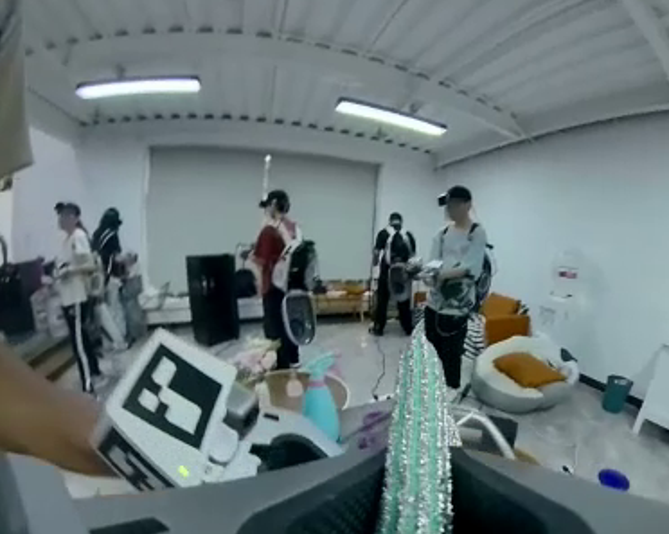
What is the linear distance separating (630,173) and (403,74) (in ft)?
7.728

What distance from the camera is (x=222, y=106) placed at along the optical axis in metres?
3.561

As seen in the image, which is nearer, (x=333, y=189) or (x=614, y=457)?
(x=614, y=457)

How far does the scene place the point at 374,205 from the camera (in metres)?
4.726

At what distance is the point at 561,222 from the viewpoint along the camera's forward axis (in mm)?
2256

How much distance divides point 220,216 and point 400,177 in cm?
291.7

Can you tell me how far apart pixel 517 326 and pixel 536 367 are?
3.364 ft

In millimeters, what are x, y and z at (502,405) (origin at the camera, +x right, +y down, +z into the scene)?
(1206, 1027, 1569)

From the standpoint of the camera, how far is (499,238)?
315.2 centimetres

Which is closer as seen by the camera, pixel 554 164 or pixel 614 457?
pixel 614 457

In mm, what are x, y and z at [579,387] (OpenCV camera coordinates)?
(2296, 1115, 1706)

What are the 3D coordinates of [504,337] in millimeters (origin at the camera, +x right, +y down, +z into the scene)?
(1843, 745, 2510)

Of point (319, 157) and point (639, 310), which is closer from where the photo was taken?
point (639, 310)

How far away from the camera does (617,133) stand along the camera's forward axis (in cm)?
162.9

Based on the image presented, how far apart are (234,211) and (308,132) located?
1612 millimetres

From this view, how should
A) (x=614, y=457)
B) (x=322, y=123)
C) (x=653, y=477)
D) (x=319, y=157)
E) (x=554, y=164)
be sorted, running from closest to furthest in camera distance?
1. (x=653, y=477)
2. (x=614, y=457)
3. (x=554, y=164)
4. (x=322, y=123)
5. (x=319, y=157)

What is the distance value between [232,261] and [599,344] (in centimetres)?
435.7

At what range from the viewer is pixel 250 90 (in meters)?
3.151

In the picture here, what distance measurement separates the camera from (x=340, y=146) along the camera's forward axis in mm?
4345

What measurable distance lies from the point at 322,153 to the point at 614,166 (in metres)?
3.862

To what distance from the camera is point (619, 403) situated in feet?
3.949

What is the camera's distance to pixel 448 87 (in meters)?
2.475

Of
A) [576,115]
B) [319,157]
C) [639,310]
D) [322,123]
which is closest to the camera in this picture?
[639,310]
